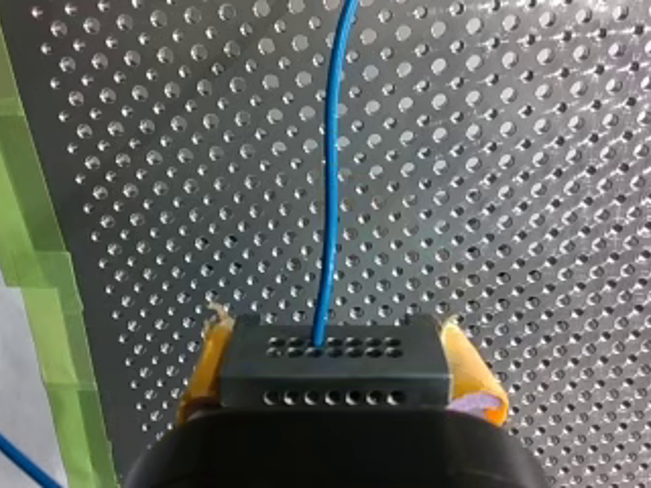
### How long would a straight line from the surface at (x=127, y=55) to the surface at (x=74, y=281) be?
I get 16.2 centimetres.

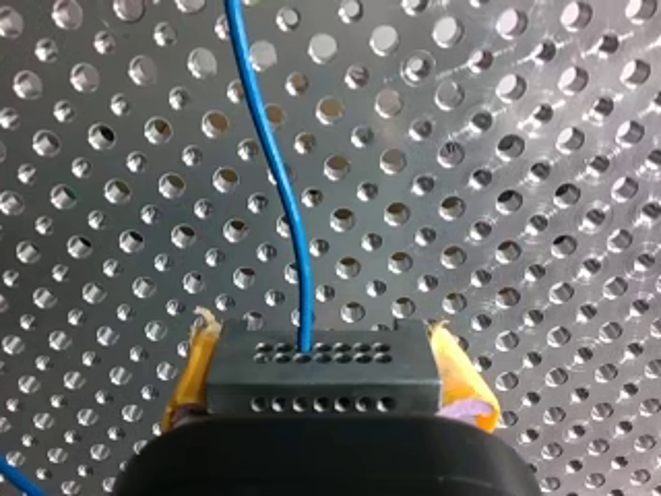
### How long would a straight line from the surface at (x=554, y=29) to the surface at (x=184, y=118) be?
I get 12.5 centimetres.

